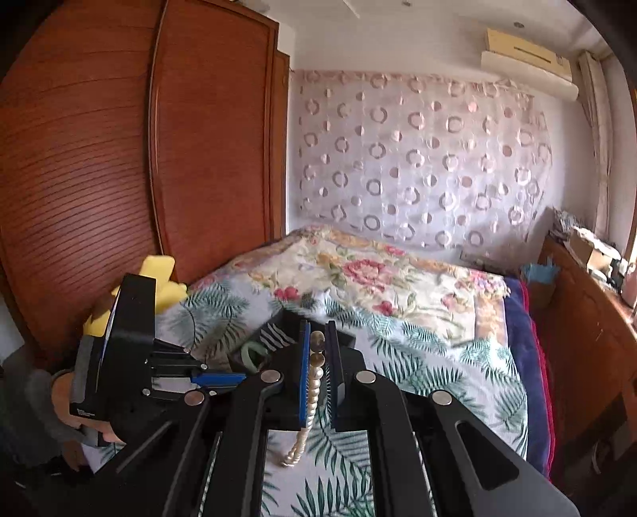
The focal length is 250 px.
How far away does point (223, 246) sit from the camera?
120.3cm

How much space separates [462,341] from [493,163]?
1529 mm

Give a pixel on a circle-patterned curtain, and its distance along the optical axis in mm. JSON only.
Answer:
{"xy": [417, 159], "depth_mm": 1734}

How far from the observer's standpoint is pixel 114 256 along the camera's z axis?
27.46 inches

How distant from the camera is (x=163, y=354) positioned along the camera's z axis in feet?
0.63

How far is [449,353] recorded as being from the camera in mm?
668

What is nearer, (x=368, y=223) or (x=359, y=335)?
(x=359, y=335)

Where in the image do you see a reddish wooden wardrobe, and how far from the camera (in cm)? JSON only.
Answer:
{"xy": [120, 159], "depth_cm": 60.7}

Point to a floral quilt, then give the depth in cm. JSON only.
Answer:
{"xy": [378, 275], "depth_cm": 118.9}

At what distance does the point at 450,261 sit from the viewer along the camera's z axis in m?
1.93

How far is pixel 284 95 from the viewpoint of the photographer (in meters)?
1.83

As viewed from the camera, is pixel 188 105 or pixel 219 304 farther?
pixel 188 105

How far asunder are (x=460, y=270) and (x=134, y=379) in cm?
145.3

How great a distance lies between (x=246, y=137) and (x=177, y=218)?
1.839 feet

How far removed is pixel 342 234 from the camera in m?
1.57

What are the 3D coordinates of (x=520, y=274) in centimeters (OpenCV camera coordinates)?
(152.9, 4.4, 137.1)

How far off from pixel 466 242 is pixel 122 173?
2.30 metres

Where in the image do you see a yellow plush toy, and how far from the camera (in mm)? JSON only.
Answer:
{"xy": [160, 275], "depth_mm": 643}

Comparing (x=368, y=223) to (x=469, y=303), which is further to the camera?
(x=368, y=223)

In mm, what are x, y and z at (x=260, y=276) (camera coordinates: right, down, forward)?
(-243, 34, 1040)

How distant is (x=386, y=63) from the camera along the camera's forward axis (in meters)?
1.46
